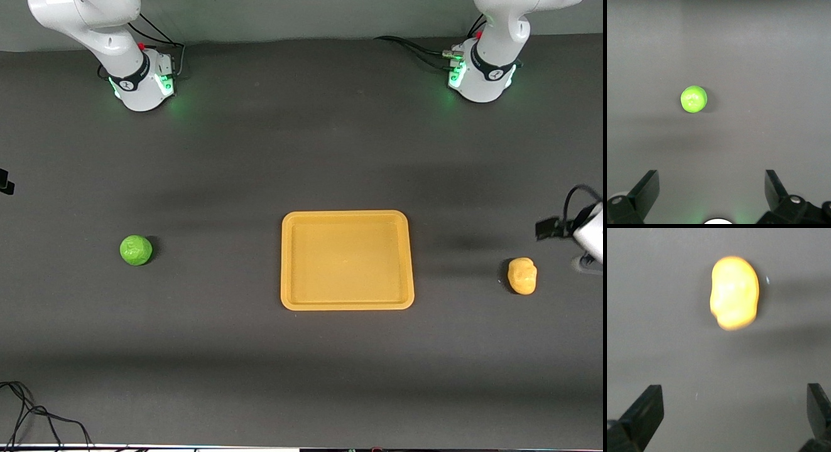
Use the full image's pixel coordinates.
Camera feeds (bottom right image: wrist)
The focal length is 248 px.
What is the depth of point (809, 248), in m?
0.345
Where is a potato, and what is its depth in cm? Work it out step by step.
Location: (734, 301)
Endpoints: (711, 291), (759, 295)
Size in pixels = sqrt((759 - 711)^2 + (295 - 291)^2) = 48 px
Actual size: about 6.2 cm
Depth = focal length * actual size / size in pixels = 248 * 6.2 / 48 = 32.0 cm
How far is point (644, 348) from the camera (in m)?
0.384
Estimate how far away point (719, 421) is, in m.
0.417
